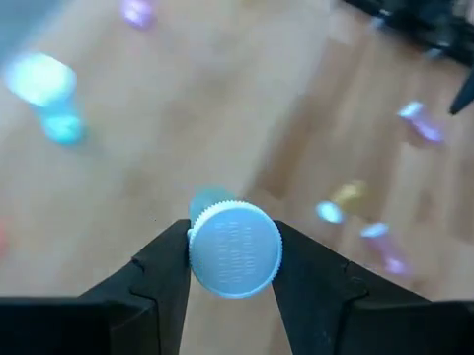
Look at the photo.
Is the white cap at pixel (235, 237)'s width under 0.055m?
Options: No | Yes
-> Yes
